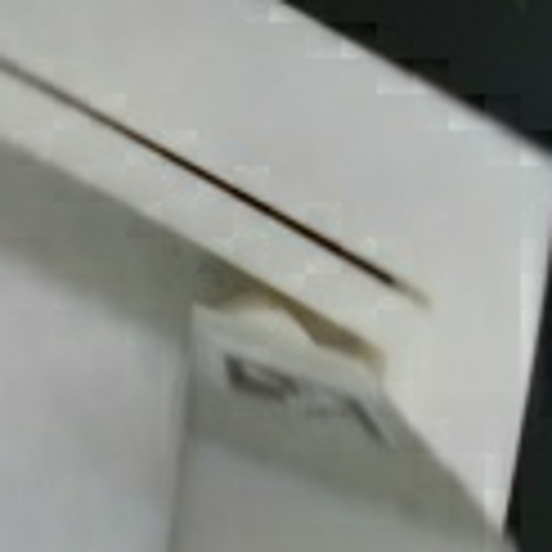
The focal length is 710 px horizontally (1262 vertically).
Compute the depth of the surface at (83, 509) in camera coordinates.
A) 7.1 cm B) 15.2 cm C) 3.3 cm
Answer:
B)
Find the depth of the surface at (518, 392).
A) 13.1 cm B) 7.1 cm C) 3.8 cm D) 2.1 cm
Answer:
A)
how far away is the surface at (504, 226) from the camera in this shot
A) 22.9 cm B) 7.3 cm C) 12.9 cm
Answer:
C)
How far from the camera would you say the surface at (293, 267) is?
A) 26.4 cm B) 2.9 cm C) 6.1 cm D) 12.7 cm
Answer:
D)
The surface at (379, 96) is how far from the camera?
A) 8.3 cm B) 12.6 cm C) 3.6 cm D) 5.5 cm
Answer:
B)
Say the depth of the surface at (284, 262).
A) 24.1 cm B) 12.7 cm
Answer:
B)
Guess how far the surface at (226, 190) is from the lens.
A) 12.6 cm B) 22.7 cm
Answer:
A)
Estimate the distance that separates the surface at (284, 262) and the surface at (379, 96).
Answer:
2.4 cm.
